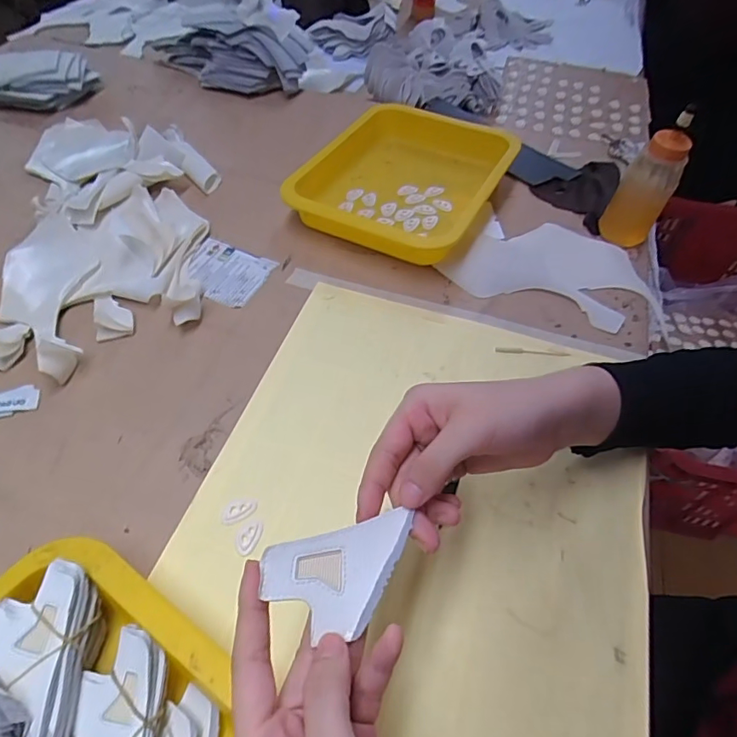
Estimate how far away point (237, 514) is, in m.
0.360
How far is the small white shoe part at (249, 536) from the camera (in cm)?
35.3
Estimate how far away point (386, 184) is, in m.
0.555
